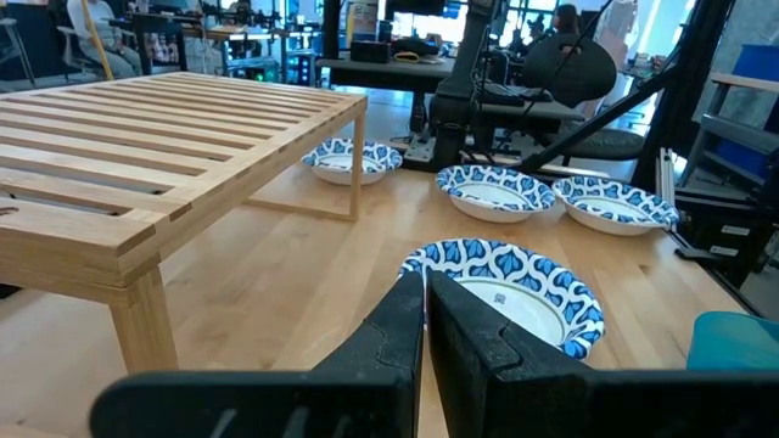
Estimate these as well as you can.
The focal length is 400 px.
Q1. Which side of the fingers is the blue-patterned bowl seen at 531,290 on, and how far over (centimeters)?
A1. 13.2 centimeters to the right.

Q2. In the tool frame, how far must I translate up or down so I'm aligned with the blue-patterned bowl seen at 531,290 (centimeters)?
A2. 14.9 centimeters down.

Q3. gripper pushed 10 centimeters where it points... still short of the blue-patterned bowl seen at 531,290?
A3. Yes.

